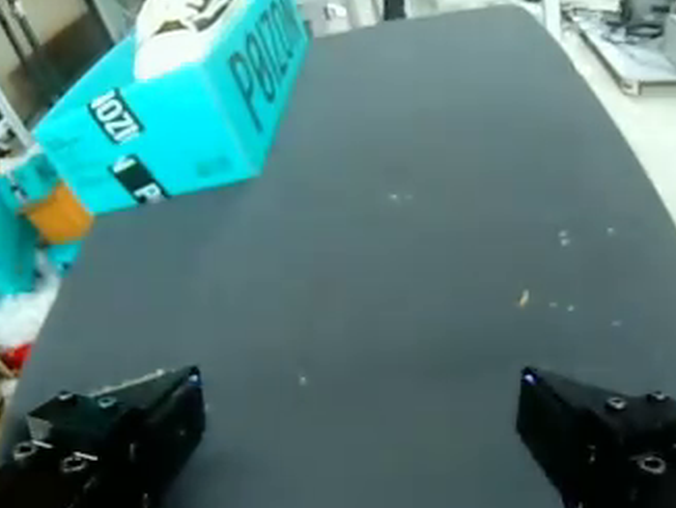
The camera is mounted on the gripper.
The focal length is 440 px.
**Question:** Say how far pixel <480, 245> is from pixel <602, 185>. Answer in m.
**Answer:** Close to 0.136 m.

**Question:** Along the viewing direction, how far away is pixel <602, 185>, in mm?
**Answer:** 346 mm.

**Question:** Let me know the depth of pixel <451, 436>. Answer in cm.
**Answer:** Looks like 25.8 cm.

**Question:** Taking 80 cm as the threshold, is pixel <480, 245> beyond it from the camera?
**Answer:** No.

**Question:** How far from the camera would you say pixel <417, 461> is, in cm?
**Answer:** Somewhere near 25.4 cm.

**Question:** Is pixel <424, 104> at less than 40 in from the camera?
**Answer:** Yes.

